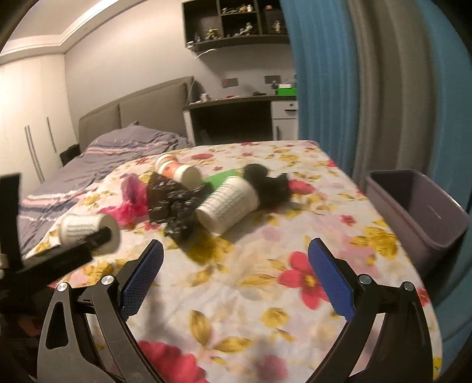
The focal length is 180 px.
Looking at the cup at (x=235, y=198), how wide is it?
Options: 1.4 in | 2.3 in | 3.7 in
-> 2.3 in
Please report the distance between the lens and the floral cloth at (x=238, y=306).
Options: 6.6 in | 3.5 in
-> 6.6 in
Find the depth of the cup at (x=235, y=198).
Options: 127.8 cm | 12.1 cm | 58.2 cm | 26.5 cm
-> 26.5 cm
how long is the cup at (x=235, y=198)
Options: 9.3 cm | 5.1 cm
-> 9.3 cm
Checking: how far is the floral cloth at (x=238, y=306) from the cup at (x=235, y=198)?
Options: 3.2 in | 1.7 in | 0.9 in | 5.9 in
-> 5.9 in
